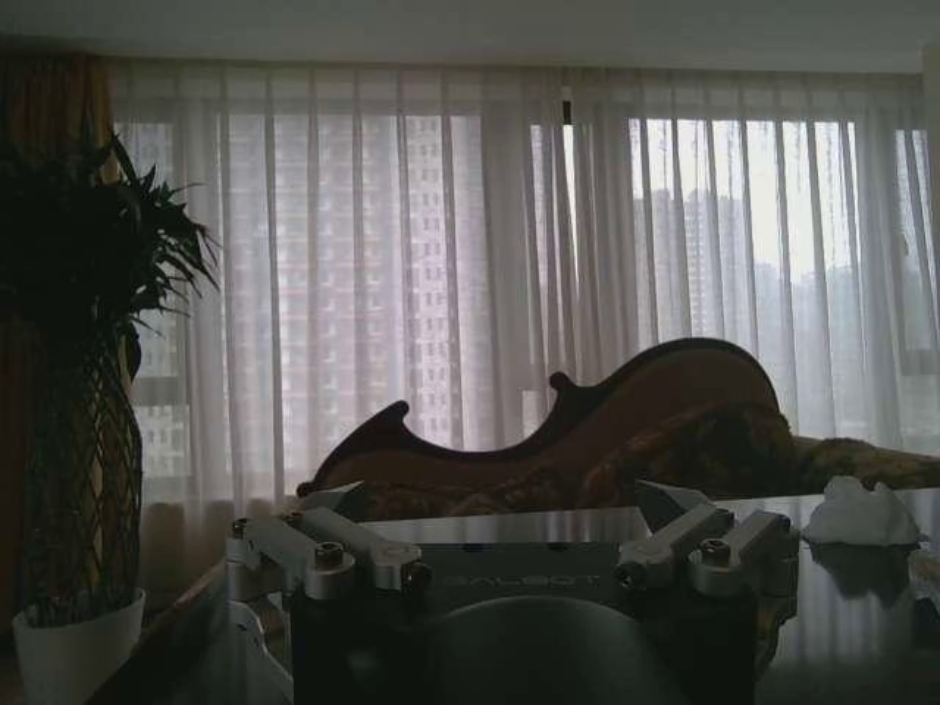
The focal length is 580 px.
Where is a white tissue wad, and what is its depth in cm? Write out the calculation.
Pixel: (854, 514)
Edge pixels: (860, 543), (863, 487)
Apparent span = sqrt((863 - 860)^2 + (543 - 487)^2) = 56 px
True span ≈ 5.4 cm
Distance = focal length * true span / apparent span = 580 * 5.4 / 56 = 55.9 cm
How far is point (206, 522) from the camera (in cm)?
241.6
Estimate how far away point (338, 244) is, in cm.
249.3
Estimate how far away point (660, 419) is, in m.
1.907
